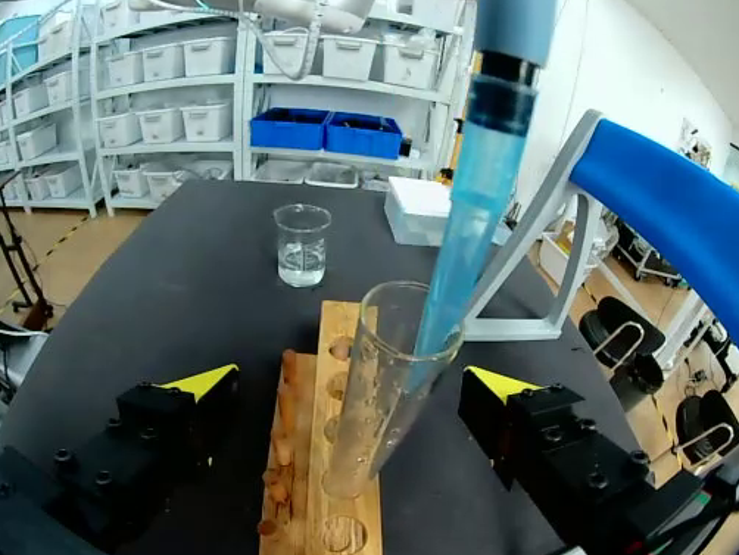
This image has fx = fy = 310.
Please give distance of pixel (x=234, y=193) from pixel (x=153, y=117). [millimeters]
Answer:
1558 millimeters.
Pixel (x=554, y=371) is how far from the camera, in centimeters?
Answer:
31.1 centimeters.
